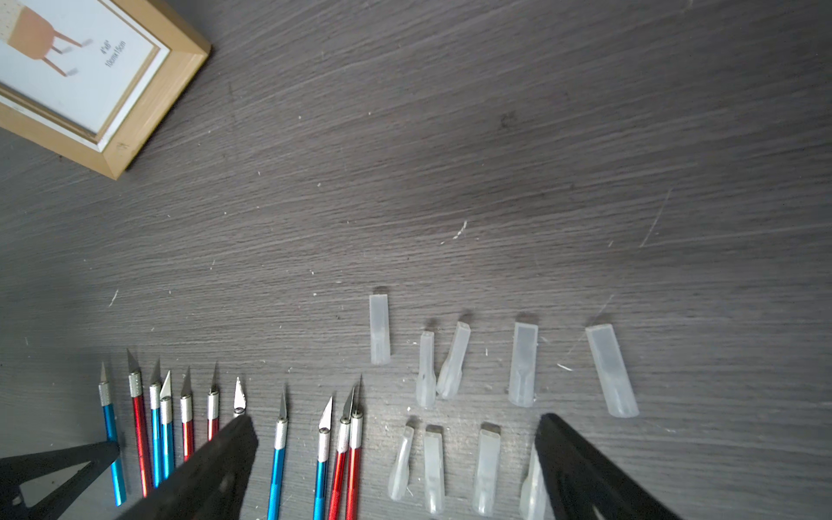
**Question:** fingertips to the translucent protective cap at (524, 354) under 4 cm? Answer yes or no.
**Answer:** No.

